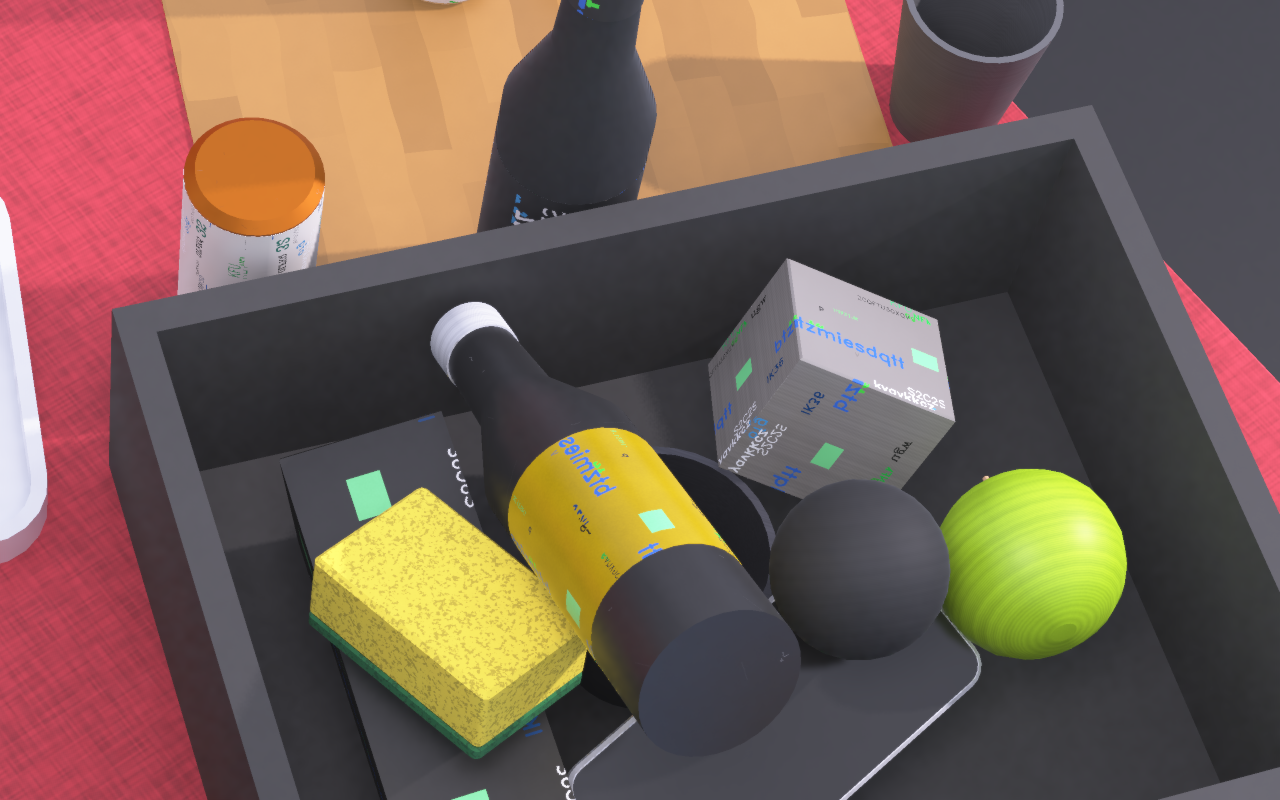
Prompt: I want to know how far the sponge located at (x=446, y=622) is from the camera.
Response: 4.1 ft.

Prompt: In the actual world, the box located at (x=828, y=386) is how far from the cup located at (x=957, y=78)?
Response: 0.7 ft.

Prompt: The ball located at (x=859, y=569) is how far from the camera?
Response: 4.2 ft.

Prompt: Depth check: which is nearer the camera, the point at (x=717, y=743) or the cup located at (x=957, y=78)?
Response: The point at (x=717, y=743).

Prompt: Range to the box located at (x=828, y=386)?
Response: 4.4 ft.

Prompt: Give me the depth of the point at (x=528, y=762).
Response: 4.2 ft.

